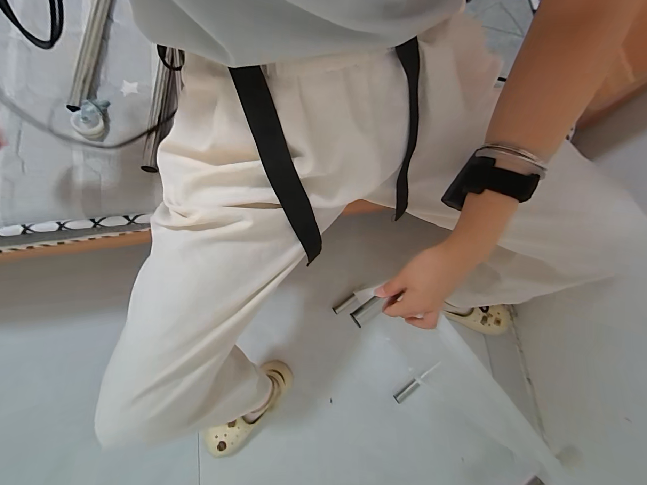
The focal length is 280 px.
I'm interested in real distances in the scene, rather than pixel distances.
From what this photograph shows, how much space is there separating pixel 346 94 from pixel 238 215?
0.531 feet

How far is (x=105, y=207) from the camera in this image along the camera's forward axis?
0.407 m

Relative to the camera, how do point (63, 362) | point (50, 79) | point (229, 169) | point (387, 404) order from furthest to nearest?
point (63, 362) > point (387, 404) > point (50, 79) > point (229, 169)

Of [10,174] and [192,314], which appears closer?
[192,314]

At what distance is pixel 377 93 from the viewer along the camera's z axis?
10.18 inches

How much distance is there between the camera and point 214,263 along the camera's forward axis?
31.5 cm

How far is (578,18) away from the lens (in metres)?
0.202

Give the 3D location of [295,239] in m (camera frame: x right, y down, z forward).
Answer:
(-0.036, -0.004, 0.360)

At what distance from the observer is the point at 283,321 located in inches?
30.09

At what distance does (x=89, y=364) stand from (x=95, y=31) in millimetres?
1205

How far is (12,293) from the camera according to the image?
0.974 m

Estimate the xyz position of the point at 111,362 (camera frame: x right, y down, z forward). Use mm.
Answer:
(-250, 142, 328)

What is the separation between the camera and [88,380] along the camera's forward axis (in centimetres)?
109.2

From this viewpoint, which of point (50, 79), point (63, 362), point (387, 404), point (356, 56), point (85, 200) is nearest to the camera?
point (356, 56)

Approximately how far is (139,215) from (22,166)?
18.7 cm

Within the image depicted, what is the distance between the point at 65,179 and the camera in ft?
1.339

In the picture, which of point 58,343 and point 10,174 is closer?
point 10,174

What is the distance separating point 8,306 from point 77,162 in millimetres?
957

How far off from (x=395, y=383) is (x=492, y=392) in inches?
17.73

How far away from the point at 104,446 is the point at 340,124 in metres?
1.442

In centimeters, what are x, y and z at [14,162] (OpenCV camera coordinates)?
(-45.7, -11.9, 41.2)

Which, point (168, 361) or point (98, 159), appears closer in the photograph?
point (168, 361)

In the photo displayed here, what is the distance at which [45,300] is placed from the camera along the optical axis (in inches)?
41.03
